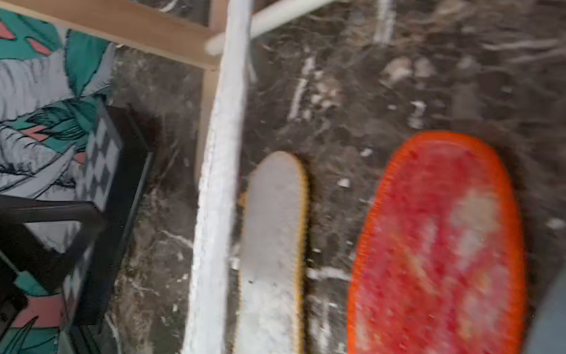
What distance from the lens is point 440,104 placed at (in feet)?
0.711

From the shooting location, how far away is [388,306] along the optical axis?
8.41 inches

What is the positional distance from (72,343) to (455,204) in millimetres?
595

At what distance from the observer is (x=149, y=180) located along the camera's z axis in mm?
461

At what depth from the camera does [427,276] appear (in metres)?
0.201

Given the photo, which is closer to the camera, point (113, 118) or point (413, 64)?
point (413, 64)

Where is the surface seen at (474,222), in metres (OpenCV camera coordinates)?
(0.072, 0.017, 0.189)

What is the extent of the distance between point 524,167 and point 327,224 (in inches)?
4.00

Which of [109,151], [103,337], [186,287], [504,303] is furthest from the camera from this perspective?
[103,337]

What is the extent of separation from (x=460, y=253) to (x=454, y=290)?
14 mm

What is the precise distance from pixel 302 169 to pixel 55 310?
59.1cm

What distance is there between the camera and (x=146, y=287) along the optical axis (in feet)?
1.437

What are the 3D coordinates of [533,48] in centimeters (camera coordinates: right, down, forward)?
(9.2, -4.5, 19.0)

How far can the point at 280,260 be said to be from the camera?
268mm

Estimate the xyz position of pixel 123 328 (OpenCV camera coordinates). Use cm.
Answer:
(-17.8, 15.7, 47.3)

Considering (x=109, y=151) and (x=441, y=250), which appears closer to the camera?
(x=441, y=250)

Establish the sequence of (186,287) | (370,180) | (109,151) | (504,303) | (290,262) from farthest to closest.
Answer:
(109,151), (186,287), (290,262), (370,180), (504,303)

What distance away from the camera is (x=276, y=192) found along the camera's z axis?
28.3 centimetres

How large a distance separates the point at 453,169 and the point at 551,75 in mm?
45

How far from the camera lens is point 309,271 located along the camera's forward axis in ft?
0.873

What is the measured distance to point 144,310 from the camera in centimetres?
43.5

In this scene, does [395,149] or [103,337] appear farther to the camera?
[103,337]

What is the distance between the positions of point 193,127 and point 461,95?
0.245 m
